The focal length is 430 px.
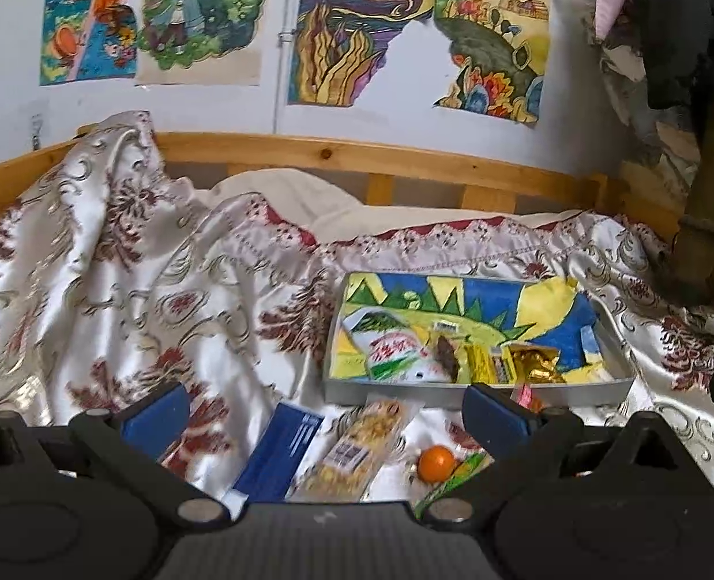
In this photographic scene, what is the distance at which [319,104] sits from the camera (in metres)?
0.767

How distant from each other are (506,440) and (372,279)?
0.534 m

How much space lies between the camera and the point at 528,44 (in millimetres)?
738

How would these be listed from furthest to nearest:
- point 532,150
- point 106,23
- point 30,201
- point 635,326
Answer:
point 532,150 → point 106,23 → point 635,326 → point 30,201

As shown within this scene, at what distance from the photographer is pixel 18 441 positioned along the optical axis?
68 mm

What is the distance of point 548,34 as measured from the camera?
728 millimetres

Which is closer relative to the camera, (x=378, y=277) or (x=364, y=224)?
(x=378, y=277)

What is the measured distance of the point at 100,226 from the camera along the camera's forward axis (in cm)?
42.7

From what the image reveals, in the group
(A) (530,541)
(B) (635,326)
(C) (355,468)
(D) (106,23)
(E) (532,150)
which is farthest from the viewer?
(E) (532,150)

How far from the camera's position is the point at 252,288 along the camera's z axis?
60.1 centimetres

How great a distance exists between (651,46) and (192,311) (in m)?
0.740

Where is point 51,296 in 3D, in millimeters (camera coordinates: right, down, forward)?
(-253, 7, 290)

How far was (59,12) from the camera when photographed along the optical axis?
0.594 m

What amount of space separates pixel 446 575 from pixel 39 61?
1.051 m

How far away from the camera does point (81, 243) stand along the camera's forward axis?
0.363 meters

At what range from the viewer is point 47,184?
1.394ft

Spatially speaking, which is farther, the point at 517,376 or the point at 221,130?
the point at 221,130

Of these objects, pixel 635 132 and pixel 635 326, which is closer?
pixel 635 326

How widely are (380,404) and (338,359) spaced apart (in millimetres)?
124

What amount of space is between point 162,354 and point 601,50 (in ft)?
2.990

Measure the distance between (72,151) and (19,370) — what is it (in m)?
0.378

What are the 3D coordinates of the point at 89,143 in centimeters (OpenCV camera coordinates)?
(-37.7, -20.8, 49.4)

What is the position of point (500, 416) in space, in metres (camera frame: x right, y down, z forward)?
(0.042, 0.036, 0.115)
